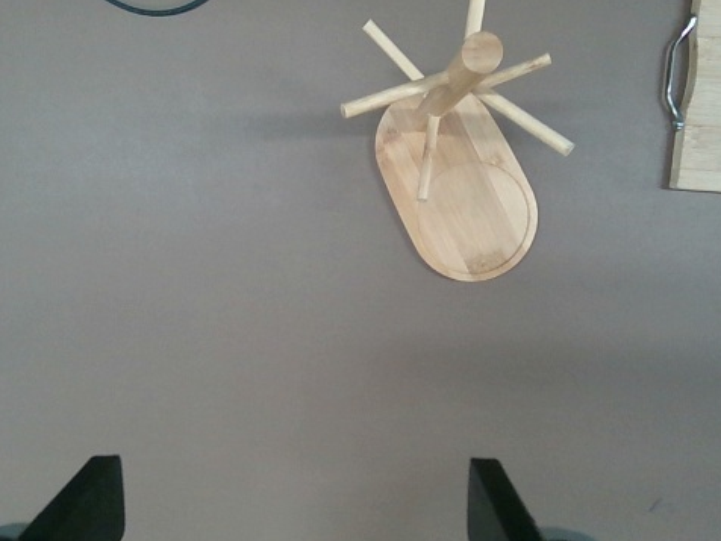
From where this photo was taken, how far away is the rack at (x=456, y=150)? 63.0 centimetres, roughly.
Say how far point (x=212, y=370) is from the rack at (x=456, y=150). About 36.2 centimetres apart.
Let me know the depth of point (x=421, y=525). I'd say 68.5 centimetres.
Let me check the distance from point (x=71, y=81) to point (x=309, y=402). Close to 44.1 centimetres.
How far away does point (x=71, y=81) sit from the point where this was shot? About 62.1 centimetres from the camera.
Tell me if point (x=506, y=34) is nearer to the camera than 31 centimetres. Return a boolean. false
